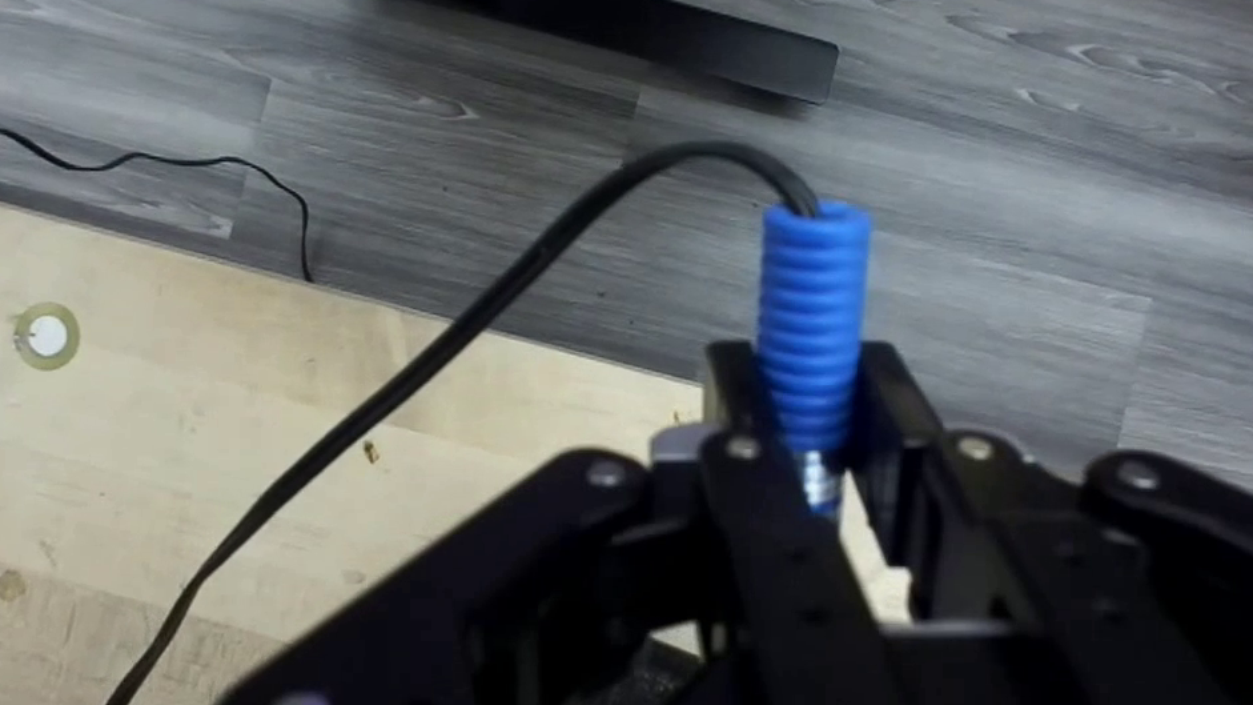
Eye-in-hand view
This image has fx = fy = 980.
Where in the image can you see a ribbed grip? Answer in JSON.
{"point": [814, 299]}
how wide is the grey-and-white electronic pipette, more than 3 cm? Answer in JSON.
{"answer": null}
